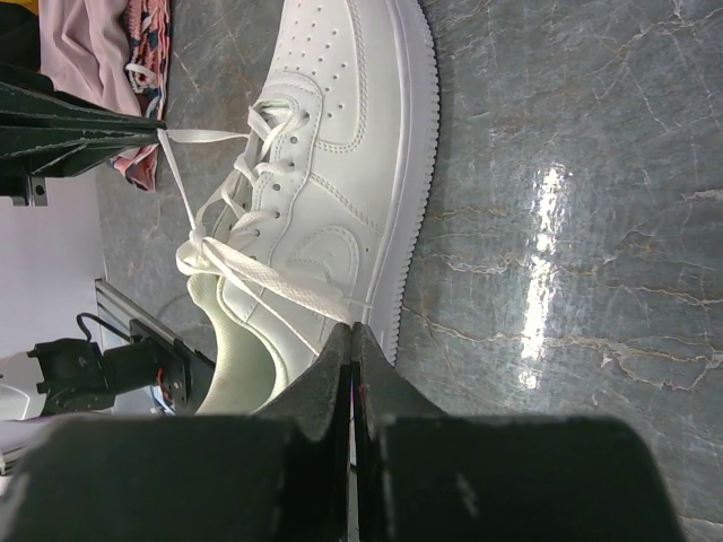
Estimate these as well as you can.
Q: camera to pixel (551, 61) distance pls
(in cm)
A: 19.8 cm
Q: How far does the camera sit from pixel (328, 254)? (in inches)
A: 9.1 in
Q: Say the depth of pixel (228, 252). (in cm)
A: 21.1 cm
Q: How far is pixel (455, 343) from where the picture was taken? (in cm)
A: 25.9 cm
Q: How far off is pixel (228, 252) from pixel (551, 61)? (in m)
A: 0.173 m
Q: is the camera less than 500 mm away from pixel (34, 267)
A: no
